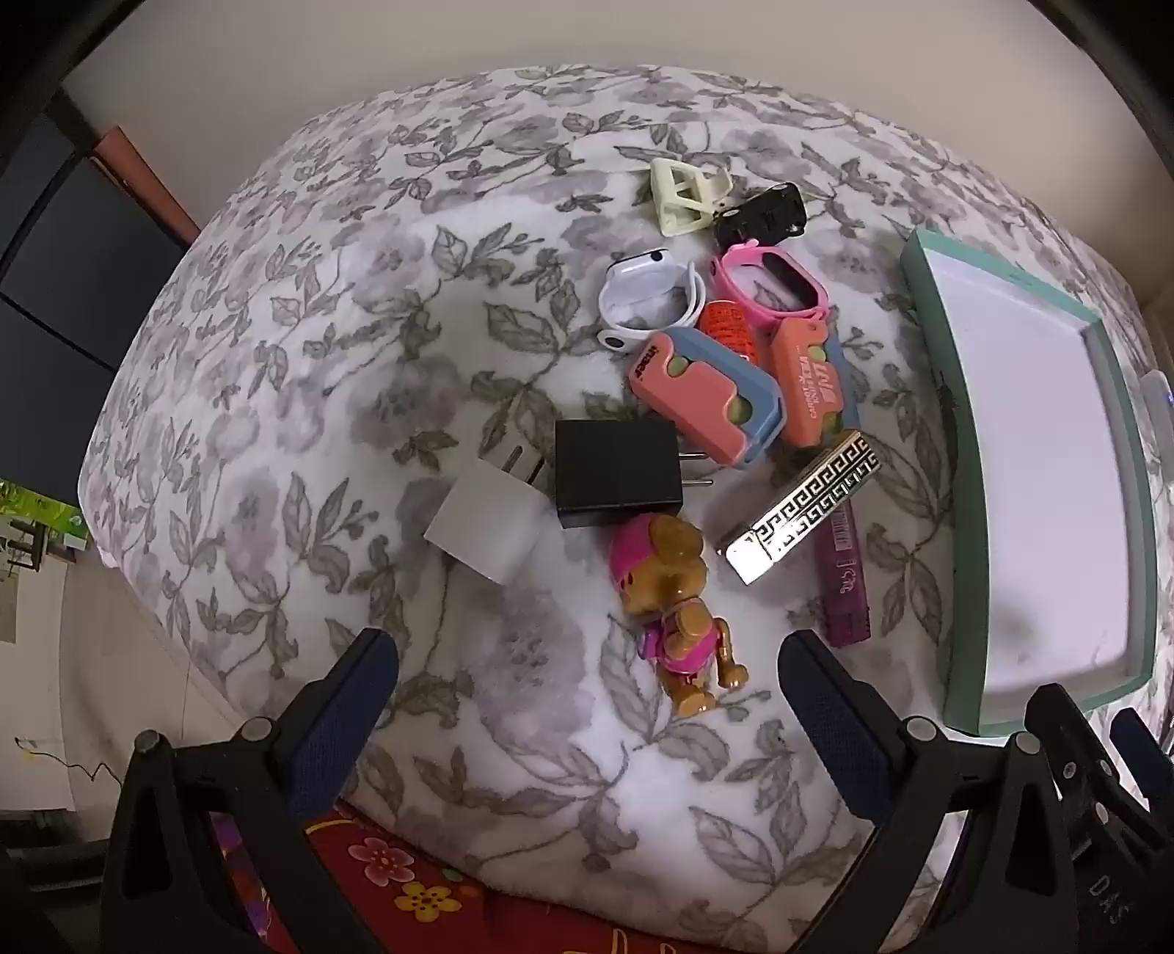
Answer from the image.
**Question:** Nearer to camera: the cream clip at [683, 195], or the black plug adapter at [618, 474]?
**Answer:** The black plug adapter is closest.

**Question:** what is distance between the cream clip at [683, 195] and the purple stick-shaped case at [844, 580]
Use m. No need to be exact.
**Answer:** They're about 0.23 m apart.

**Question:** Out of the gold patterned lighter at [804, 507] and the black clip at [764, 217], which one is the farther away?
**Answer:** It would be the black clip.

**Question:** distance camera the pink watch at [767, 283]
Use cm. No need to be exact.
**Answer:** Roughly 22 cm from the viewpoint.

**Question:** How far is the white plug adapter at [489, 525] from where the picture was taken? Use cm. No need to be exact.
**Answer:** 18 cm, roughly.

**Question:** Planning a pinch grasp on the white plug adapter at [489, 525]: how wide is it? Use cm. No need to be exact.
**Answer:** About 4 cm.

